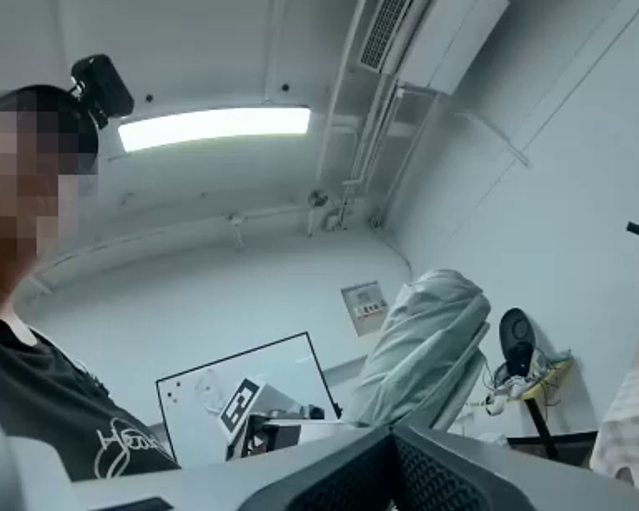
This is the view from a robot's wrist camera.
**Question:** In terms of depth, which comes first from the camera: pixel [451, 207] or pixel [253, 297]?
**Answer:** pixel [451, 207]

**Question:** Tell me: pixel [516, 335] or pixel [403, 342], which is nearer the camera?
**Answer:** pixel [403, 342]

**Question:** Pixel [340, 172] or pixel [516, 232]: which one is farther away from the camera?
**Answer:** pixel [340, 172]

**Question:** Tell me the distance from the viewpoint to pixel [435, 180]. I need it in meters. Just the number.
**Answer:** 2.24

**Question:** Compute the norm of the vector from pixel [451, 207] to pixel [253, 297]. I need it in meters. Just the number.
**Answer:** 2.04

